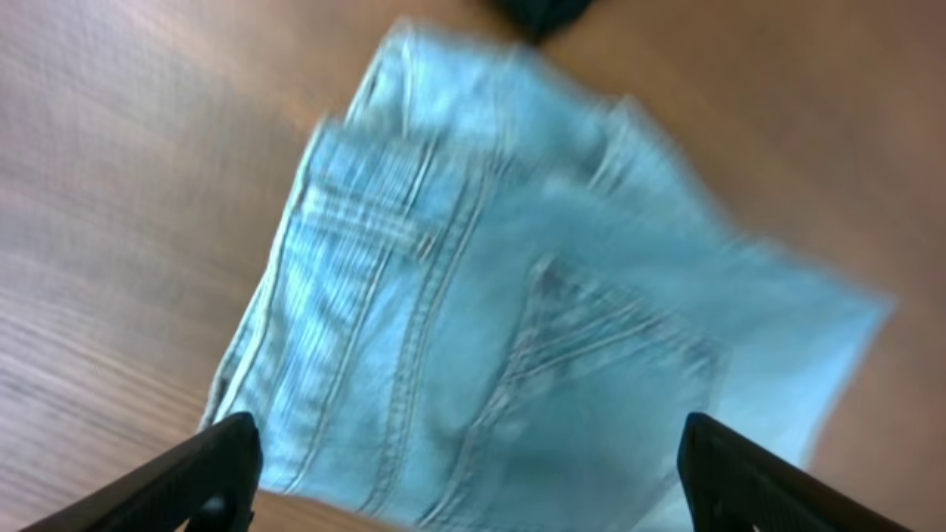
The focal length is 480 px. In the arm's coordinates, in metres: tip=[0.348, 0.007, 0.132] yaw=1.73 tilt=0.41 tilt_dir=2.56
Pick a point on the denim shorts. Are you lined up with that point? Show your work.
Denim shorts: pixel (500, 319)
Where the gripper would land: (386, 292)
Offset right in the picture ≈ 0.060 m
Offset up in the picture ≈ -0.018 m
Picture right, in the arm's axes = (cos(yaw), sin(yaw)) = (cos(1.73), sin(1.73)) = (-0.159, 0.987)
Picture up, in the arm's axes = (-sin(yaw), cos(yaw)) = (-0.987, -0.159)
Move = offset right × picture right + offset up × picture up = 0.060 × (-0.159, 0.987) + (-0.018) × (-0.987, -0.159) = (0.008, 0.062) m
Goal = tip + move = (0.348, 0.007) + (0.008, 0.062) = (0.356, 0.069) m
Length of the move = √(0.008² + 0.062²) = 0.063 m
Lined up (within 0.02 m)? 0.063 ≥ 0.02, so no
